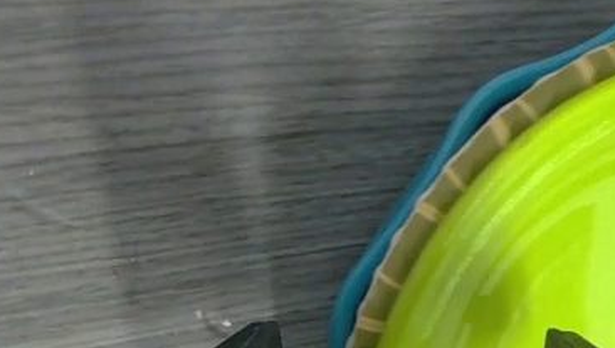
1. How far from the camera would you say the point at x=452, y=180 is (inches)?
5.3 in.
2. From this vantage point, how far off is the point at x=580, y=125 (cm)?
13.7 cm.
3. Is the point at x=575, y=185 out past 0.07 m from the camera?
Yes.
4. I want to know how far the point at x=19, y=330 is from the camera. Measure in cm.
15.7 cm.
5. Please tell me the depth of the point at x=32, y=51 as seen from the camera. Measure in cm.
14.8 cm.
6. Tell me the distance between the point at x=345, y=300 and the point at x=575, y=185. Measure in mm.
53 mm.
